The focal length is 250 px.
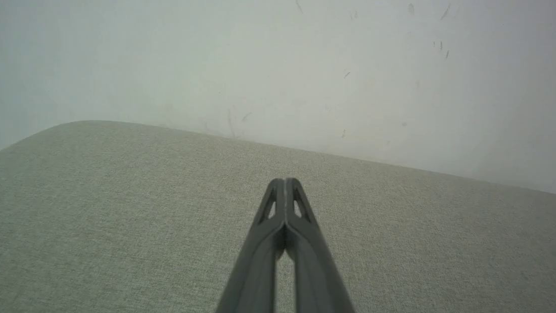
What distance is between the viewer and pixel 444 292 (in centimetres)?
20.3

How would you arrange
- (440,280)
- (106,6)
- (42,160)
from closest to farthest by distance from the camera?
(440,280), (42,160), (106,6)

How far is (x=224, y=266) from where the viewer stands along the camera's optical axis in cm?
21.3

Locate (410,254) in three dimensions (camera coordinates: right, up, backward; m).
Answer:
(0.129, -0.096, -0.233)

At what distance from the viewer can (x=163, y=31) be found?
1.473 ft

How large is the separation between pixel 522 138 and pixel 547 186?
0.175 metres

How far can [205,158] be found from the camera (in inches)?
13.99

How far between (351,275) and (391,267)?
0.134ft

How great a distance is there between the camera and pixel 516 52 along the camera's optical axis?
41.4 cm

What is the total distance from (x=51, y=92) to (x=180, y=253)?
552 millimetres

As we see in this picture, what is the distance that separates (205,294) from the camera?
19.4 centimetres

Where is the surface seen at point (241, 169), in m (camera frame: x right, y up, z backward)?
(-0.050, -0.017, -0.337)

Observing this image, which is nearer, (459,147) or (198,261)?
(198,261)

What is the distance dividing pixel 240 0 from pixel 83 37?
31.3 centimetres

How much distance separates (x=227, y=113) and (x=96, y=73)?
0.899ft

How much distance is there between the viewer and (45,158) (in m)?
0.312

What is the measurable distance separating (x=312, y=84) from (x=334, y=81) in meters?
0.042

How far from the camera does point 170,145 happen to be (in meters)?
0.374

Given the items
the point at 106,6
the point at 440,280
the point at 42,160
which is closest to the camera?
the point at 440,280

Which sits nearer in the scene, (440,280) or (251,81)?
(440,280)

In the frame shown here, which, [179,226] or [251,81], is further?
[251,81]

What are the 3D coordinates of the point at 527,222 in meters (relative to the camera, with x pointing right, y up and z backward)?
(0.318, -0.085, -0.286)

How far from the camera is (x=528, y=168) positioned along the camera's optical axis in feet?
1.714
